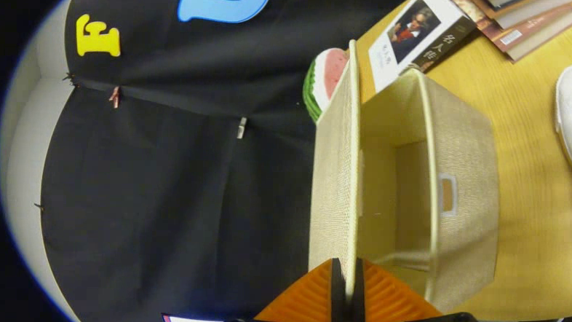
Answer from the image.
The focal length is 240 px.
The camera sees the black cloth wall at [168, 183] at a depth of 1028 mm.
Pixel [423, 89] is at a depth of 189 mm.
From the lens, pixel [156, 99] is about 1091 mm away.
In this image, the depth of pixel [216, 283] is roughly 952 mm.
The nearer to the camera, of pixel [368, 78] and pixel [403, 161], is pixel [403, 161].
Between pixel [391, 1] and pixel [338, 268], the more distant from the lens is pixel [391, 1].
